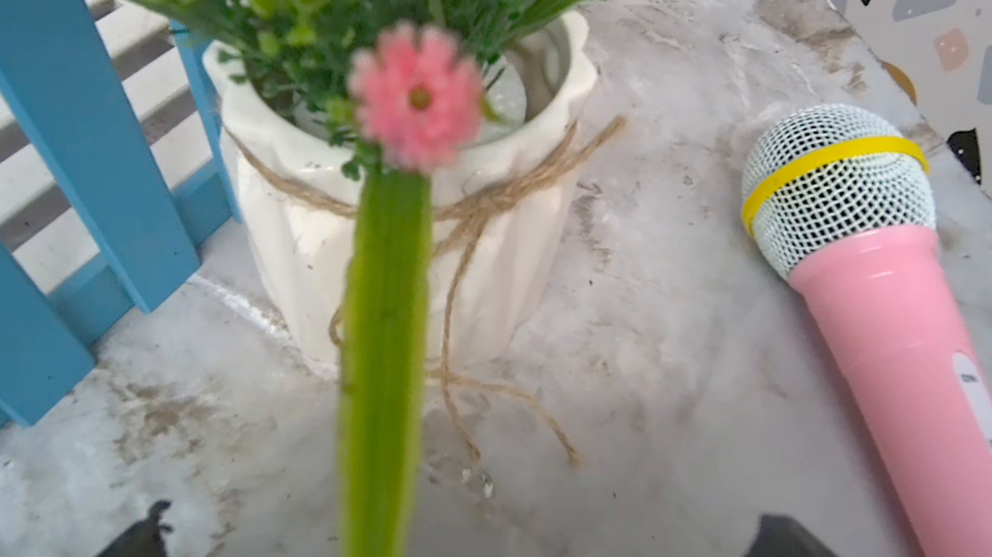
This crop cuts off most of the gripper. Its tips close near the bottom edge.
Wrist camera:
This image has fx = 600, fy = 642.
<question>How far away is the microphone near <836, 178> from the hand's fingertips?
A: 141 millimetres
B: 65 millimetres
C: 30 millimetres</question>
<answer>A</answer>
